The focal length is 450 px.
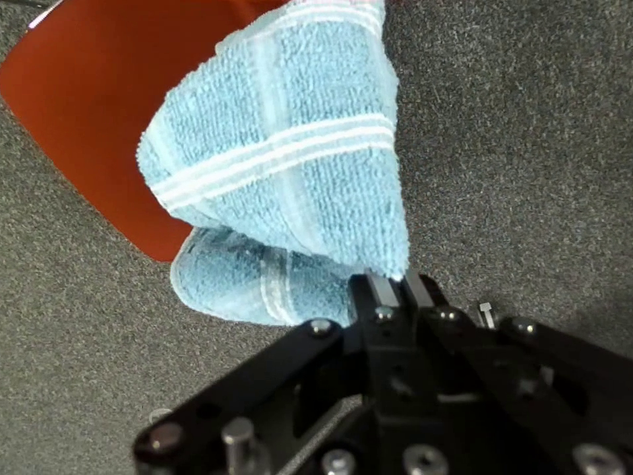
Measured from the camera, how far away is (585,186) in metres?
1.21

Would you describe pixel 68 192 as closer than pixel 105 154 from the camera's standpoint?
No

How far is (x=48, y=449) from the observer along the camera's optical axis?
6.052 ft

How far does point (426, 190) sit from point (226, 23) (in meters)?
0.75

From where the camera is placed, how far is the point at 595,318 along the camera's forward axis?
1.41m

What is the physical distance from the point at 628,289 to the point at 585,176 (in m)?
0.41

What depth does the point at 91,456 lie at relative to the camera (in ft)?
6.07

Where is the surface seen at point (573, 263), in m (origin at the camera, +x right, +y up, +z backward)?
(0.733, -0.074, -1.317)

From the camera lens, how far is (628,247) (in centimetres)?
128.7

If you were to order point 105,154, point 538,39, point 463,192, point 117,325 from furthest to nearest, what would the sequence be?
1. point 117,325
2. point 463,192
3. point 538,39
4. point 105,154

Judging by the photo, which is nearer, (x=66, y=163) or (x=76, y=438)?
(x=66, y=163)

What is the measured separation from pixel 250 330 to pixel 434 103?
2.943ft

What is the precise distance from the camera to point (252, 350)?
5.039 feet

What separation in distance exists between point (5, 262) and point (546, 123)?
1614 mm

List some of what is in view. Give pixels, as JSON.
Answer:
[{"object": "cloth", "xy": [294, 158]}]

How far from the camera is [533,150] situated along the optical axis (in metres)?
1.17

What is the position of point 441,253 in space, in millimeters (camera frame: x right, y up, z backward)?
(359, -45, -1317)

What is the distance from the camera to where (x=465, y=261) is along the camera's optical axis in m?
1.33
